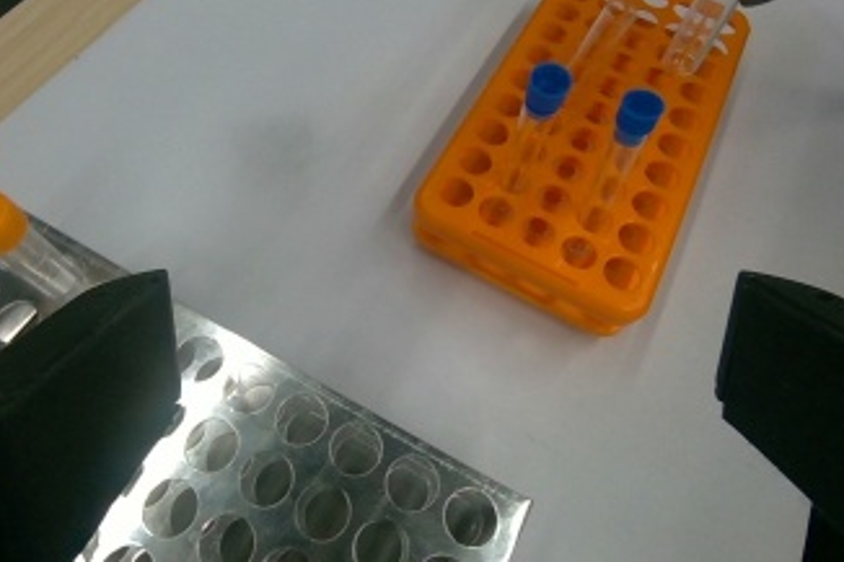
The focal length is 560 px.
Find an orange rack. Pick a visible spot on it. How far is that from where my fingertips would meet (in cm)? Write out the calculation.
Where the fingertips would meet: at (443, 289), depth ~ 11.4 cm
Orange rack: at (500, 231), depth ~ 27.6 cm
Ahead = object depth - fingertip depth = 27.6 - 11.4 = 16.2 cm
Right of the fingertips ~ 4.2 cm
Down from the fingertips ~ -1.7 cm
Straight-line distance = sqrt(ahead**2 + right**2 + down**2) = sqrt(16.2**2 + 4.2**2 + (-1.7)**2) = 16.8 cm
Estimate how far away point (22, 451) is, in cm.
5.7
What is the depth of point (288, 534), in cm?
19.0
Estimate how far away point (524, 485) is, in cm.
27.0
